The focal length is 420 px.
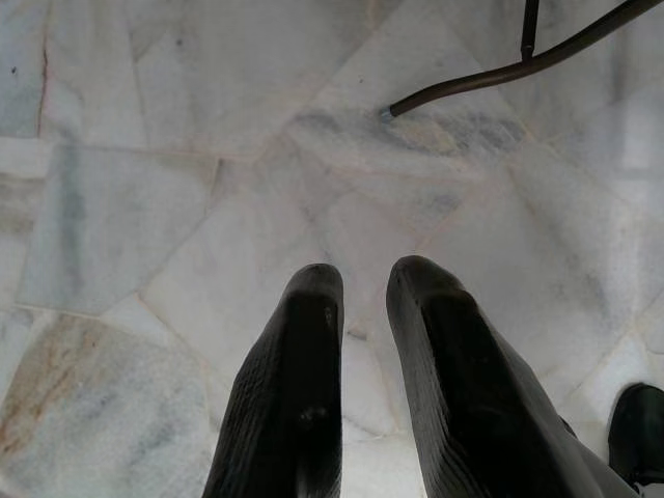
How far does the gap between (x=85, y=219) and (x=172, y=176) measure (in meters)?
0.191

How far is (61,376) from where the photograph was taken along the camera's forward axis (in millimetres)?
750

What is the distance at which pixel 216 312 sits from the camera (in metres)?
0.728

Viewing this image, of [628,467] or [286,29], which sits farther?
[286,29]

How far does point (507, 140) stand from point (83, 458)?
90.3 centimetres

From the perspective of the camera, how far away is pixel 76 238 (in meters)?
0.801

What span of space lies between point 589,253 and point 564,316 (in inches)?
4.25

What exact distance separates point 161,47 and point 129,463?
791 mm

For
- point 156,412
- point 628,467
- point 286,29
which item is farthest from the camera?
point 286,29

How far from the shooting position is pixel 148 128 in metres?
0.828

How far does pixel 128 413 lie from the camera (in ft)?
2.359

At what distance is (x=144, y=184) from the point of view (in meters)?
0.803

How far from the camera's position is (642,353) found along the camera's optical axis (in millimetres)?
618

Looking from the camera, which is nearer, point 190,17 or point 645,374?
point 645,374

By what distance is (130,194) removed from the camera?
0.803 metres

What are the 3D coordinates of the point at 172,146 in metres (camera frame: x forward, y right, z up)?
(0.810, -0.313, 0.197)

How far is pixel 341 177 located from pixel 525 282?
347 millimetres

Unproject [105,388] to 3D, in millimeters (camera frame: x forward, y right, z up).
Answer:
(733, -402, -245)

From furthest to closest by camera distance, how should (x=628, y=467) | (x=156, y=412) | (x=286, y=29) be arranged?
1. (x=286, y=29)
2. (x=156, y=412)
3. (x=628, y=467)

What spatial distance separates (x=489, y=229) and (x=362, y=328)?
0.261 m

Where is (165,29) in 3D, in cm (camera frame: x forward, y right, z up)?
(86.4, -35.0, 45.4)

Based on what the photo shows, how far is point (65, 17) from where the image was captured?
0.893m
